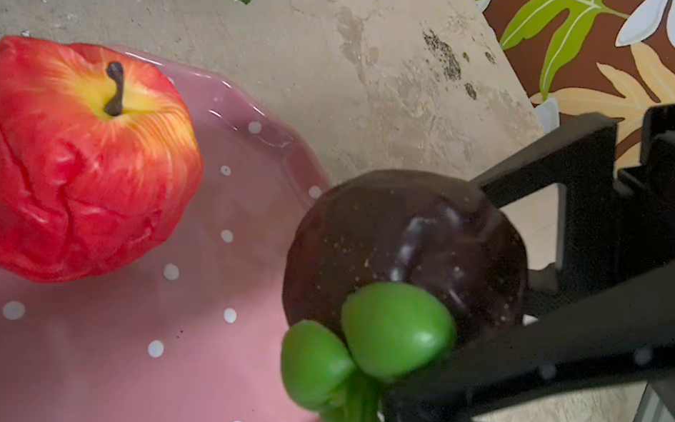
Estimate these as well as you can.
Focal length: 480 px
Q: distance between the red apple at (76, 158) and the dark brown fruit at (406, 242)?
0.094 metres.

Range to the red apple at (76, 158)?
0.136 metres.

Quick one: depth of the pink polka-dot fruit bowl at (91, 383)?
0.175 metres.

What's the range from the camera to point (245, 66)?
0.302 metres.

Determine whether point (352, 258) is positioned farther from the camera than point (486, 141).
Nope.

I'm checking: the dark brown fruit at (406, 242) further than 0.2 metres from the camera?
Nope.

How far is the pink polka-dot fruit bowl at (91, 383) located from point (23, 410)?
0.021 metres.

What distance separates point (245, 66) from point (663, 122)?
0.231 metres.

